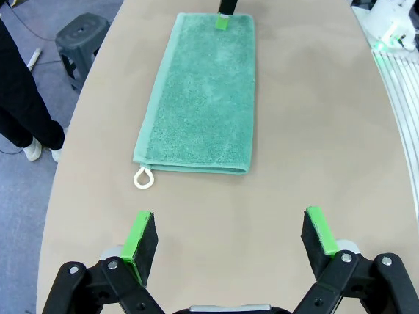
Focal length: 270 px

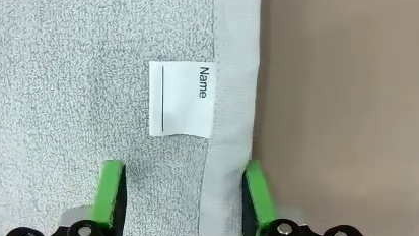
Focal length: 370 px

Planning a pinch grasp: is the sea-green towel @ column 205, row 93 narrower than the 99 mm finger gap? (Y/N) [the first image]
N.
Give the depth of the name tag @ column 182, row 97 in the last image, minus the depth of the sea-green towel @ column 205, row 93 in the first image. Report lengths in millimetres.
-294 mm.
